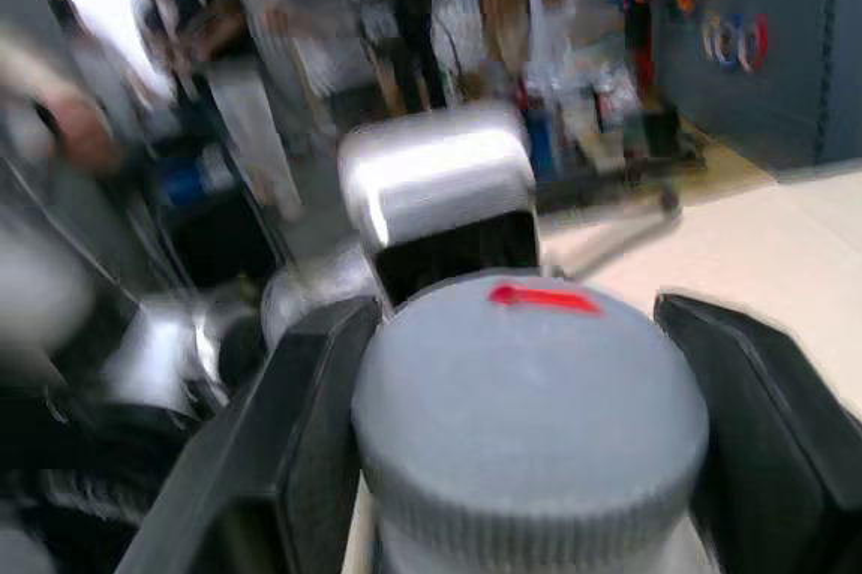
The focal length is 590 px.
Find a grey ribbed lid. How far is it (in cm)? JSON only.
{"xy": [531, 433], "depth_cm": 7.0}
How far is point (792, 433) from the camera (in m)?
0.060
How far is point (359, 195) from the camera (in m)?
0.134
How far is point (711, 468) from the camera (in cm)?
7.2
